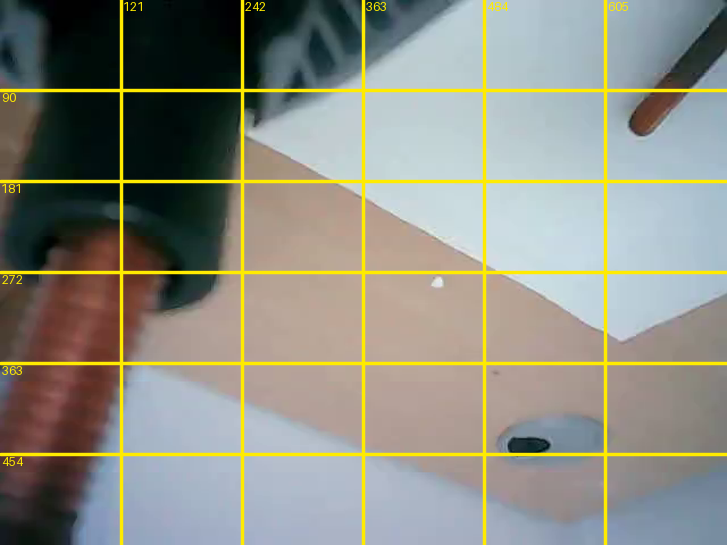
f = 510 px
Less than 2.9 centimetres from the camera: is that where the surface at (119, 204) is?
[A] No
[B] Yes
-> A
